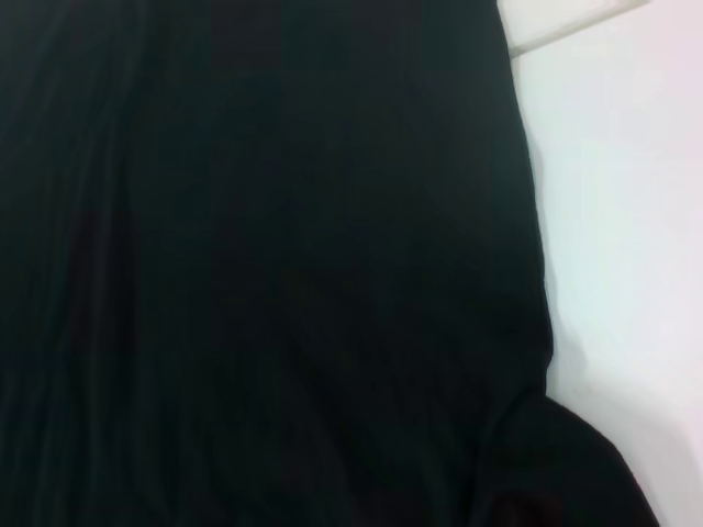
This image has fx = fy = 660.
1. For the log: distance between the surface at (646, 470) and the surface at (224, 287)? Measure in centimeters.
Roughly 18.8 centimeters.
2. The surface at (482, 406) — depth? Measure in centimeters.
Maybe 22.7 centimeters.
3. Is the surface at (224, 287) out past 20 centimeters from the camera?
yes
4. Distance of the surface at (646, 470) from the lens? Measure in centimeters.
About 19.8 centimeters from the camera.
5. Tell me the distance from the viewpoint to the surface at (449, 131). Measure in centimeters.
Maybe 28.1 centimeters.
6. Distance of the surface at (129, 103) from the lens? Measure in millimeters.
Its depth is about 401 millimeters.
